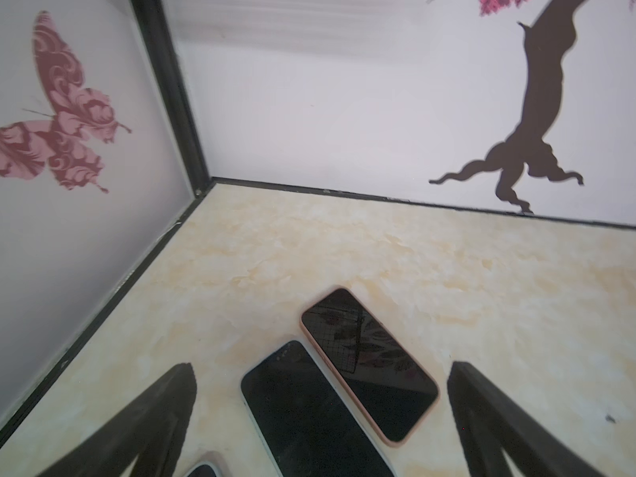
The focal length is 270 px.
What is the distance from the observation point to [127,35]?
38.7 cm

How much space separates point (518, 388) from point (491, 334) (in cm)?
5.4

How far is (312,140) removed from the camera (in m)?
0.48

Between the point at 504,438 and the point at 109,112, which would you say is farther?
the point at 109,112

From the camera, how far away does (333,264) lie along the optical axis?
37.9 centimetres

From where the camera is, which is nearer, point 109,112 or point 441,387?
point 441,387

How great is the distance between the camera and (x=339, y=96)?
43.0 cm

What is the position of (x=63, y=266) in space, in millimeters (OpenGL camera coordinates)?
(-328, -34, -346)

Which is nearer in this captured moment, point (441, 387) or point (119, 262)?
point (441, 387)

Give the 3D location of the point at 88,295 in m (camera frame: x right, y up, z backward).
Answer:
(-0.323, -0.074, -0.379)

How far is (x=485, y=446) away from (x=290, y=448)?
192 millimetres

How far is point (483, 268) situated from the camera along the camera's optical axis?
1.228 feet

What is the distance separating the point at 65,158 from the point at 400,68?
467mm

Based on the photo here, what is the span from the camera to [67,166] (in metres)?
0.34

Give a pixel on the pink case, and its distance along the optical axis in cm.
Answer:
(391, 443), 23.2 cm

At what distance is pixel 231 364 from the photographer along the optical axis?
28.2 centimetres

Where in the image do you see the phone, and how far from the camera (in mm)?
(367,363), 275 mm

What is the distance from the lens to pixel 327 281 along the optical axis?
35.8cm

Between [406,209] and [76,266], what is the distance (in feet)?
1.64
